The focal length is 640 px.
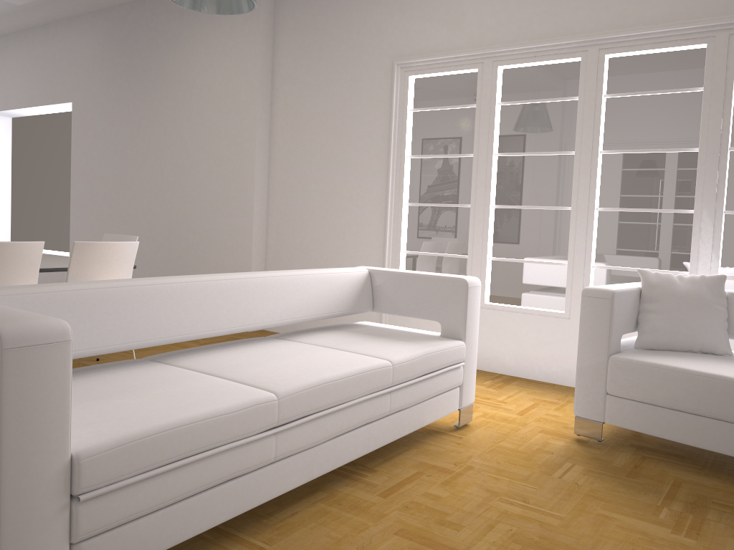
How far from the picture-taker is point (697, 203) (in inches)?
163

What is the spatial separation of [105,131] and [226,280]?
217 inches

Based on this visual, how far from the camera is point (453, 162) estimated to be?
204 inches

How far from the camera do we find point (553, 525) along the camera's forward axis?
2.45 m

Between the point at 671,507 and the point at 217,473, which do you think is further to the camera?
the point at 671,507

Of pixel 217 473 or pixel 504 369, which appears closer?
pixel 217 473

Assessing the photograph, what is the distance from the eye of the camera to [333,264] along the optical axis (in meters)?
5.85

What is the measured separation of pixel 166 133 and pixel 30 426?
229 inches

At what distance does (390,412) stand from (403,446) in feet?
1.45

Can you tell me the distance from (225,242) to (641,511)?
4.74 metres

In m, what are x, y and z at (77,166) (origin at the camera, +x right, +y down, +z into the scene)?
(-3.60, -1.18, 7.89)

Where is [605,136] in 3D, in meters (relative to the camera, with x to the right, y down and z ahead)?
(1.69, -0.89, 4.50)

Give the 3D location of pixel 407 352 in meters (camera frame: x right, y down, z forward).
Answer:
(0.19, 0.43, 3.03)

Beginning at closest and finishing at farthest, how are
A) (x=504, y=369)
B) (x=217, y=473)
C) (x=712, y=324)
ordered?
(x=217, y=473) → (x=712, y=324) → (x=504, y=369)

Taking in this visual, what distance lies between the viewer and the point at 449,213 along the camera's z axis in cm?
521

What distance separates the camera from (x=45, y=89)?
27.1ft

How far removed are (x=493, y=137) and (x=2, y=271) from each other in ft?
11.4

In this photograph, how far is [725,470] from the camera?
122 inches

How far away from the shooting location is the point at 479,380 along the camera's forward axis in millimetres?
4691

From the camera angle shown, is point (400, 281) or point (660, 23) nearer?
point (400, 281)

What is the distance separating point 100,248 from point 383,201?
2.37 meters

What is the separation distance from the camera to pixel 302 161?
6042 millimetres

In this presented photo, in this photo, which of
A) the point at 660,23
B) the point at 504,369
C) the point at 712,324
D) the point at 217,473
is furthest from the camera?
the point at 504,369
